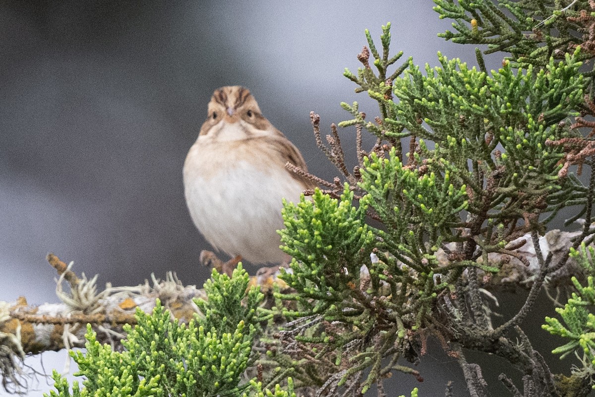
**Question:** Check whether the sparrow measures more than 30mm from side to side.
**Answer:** yep

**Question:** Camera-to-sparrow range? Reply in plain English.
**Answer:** I'd say 364mm.

